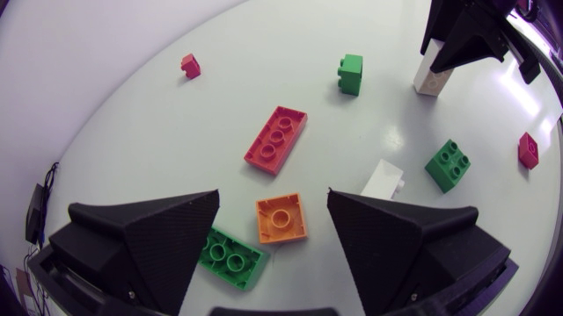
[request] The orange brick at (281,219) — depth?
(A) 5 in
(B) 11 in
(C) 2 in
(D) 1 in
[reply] A
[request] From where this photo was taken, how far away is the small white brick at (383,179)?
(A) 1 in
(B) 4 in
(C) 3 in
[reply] B
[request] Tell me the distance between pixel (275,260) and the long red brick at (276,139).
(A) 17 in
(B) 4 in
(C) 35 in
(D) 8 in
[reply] B
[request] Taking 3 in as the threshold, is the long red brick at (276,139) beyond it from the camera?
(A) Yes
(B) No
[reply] A
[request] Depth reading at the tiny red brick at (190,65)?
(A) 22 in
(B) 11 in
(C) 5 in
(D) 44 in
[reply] B
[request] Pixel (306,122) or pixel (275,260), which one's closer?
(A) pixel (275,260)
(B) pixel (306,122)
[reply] A
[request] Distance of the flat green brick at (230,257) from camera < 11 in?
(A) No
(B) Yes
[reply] B
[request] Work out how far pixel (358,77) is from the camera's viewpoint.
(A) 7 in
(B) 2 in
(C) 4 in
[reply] A
